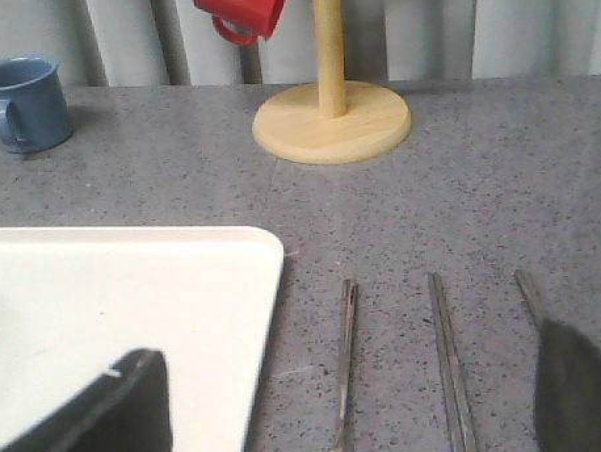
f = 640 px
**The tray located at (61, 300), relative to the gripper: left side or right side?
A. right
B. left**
B. left

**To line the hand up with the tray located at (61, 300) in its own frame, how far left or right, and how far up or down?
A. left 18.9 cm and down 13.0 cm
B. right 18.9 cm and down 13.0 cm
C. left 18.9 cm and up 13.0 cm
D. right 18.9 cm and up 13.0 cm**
A. left 18.9 cm and down 13.0 cm

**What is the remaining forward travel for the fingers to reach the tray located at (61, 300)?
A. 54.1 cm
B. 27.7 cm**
B. 27.7 cm

